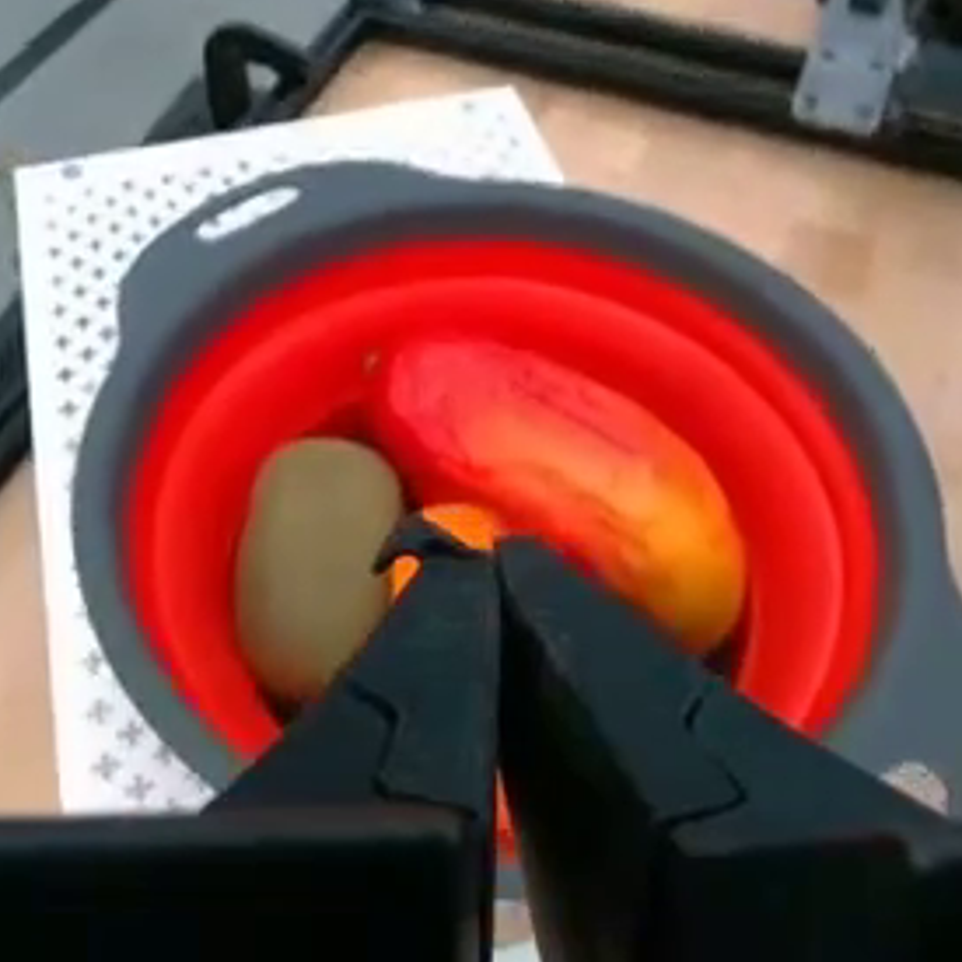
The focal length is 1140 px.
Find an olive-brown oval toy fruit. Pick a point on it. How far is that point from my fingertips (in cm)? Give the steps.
Where the fingertips would meet: at (481, 576), depth ≈ 11.0 cm
Olive-brown oval toy fruit: at (323, 491), depth ≈ 29.9 cm
Forward = object depth - fingertip depth = 29.9 - 11.0 = 18.9 cm
Right of the fingertips ≈ -2.4 cm
Down from the fingertips ≈ 1.1 cm
Straight-line distance = sqrt(forward^2 + right^2 + down^2) = sqrt(18.9^2 + (-2.4)^2 + 1.1^2) = 19.1 cm
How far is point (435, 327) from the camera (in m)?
0.335
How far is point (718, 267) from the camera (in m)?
0.311
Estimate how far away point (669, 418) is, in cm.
32.4
